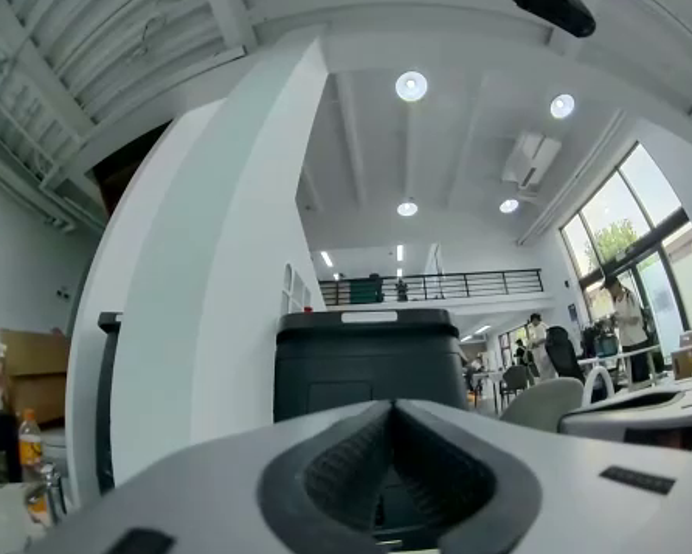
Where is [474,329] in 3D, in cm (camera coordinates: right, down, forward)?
(348.6, 145.8, 569.5)

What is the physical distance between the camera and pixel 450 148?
4506mm

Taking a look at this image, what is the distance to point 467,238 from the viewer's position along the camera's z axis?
19.390ft

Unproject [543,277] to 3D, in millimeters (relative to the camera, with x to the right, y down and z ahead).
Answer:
(5545, -57, 5179)

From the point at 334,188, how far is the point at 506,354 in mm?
6480

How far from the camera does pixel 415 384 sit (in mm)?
502

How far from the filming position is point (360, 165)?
5.315 meters

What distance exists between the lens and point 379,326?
0.528 m

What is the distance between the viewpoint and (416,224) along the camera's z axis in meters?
6.198

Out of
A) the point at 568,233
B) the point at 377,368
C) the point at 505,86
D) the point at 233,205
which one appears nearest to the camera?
the point at 233,205

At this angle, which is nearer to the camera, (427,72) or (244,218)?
(244,218)

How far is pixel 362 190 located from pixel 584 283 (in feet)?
20.529

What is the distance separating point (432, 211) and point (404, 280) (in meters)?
2.167

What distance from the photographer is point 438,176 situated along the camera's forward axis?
17.170 ft

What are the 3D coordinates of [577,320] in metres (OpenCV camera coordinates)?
(5.595, 1.033, 3.954)

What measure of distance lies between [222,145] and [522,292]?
22.515 ft

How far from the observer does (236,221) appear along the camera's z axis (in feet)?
1.318

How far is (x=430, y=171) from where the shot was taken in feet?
16.882

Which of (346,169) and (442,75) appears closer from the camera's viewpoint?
(442,75)

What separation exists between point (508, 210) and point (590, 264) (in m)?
2.551

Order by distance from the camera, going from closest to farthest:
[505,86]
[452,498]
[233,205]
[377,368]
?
[452,498] < [233,205] < [377,368] < [505,86]

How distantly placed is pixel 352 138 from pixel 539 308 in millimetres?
6355

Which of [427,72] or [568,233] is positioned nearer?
[427,72]
